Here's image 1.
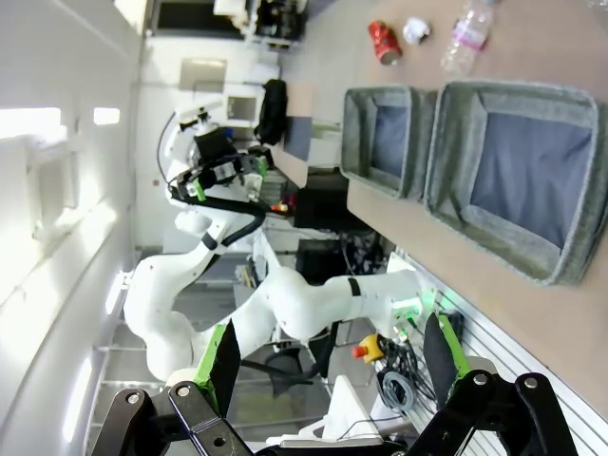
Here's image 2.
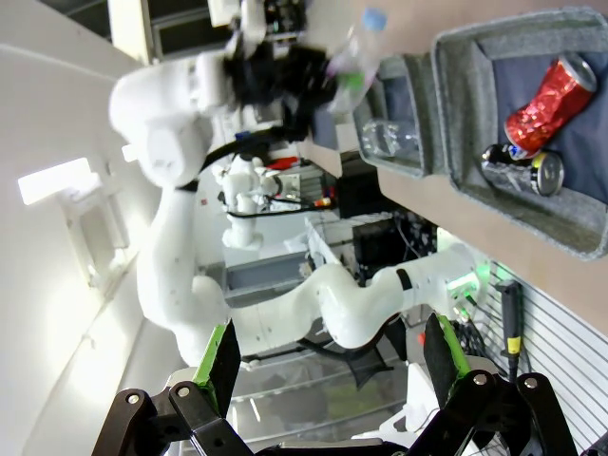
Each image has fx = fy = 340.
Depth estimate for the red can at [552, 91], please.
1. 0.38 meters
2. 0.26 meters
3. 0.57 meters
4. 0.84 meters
2.
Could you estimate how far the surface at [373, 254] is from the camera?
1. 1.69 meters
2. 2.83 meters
2.
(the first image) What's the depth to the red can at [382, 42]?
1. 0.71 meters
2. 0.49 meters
1.
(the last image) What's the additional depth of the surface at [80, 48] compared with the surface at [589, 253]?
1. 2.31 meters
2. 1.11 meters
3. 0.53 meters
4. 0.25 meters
1.
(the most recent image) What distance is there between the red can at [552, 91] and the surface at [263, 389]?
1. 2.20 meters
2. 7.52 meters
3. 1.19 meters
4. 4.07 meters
4.
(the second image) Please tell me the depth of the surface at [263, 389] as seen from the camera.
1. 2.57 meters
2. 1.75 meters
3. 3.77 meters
3.
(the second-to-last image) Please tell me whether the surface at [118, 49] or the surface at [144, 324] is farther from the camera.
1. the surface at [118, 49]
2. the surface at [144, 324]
1.
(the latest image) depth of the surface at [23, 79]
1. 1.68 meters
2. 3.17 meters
1.
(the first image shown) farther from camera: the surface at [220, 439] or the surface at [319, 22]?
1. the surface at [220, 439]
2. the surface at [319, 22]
2.
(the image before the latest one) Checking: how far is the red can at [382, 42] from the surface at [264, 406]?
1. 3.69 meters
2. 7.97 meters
1.
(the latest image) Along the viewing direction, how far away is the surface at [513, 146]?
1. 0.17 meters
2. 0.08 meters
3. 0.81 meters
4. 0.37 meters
4.
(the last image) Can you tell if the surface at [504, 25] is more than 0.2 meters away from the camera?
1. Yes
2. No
1.
